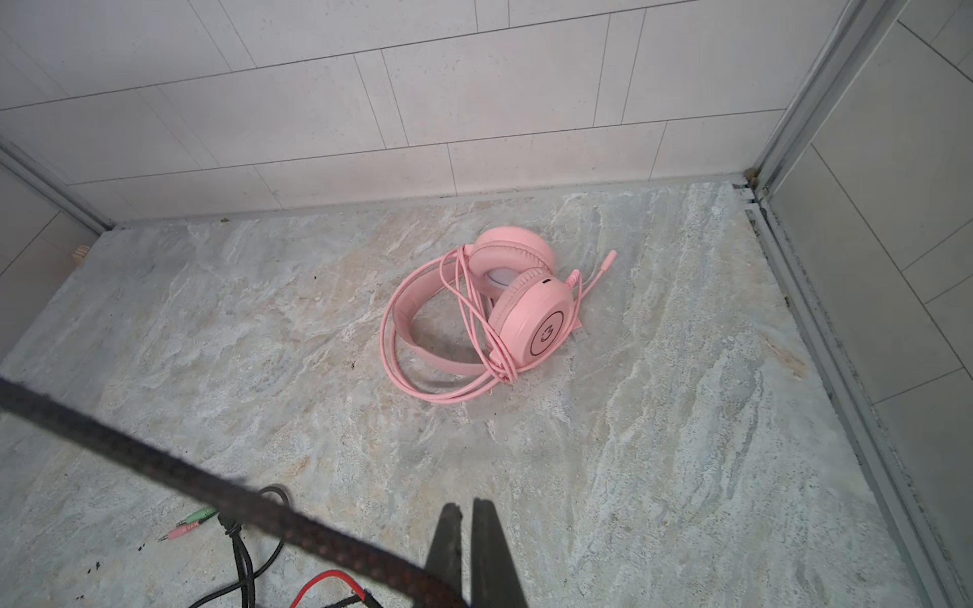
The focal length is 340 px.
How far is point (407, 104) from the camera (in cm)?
47.8
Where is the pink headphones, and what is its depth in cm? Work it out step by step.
Pixel: (504, 267)
Endpoints: (465, 245), (531, 368)
Span in pixels = √((531 − 465)² + (368 − 245)²) = 140 px
Real span ≈ 16.0 cm
Depth = focal length × real span ÷ span in pixels = 340 × 16.0 ÷ 140 = 38.9 cm
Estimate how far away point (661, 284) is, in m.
0.426
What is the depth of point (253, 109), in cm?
49.8
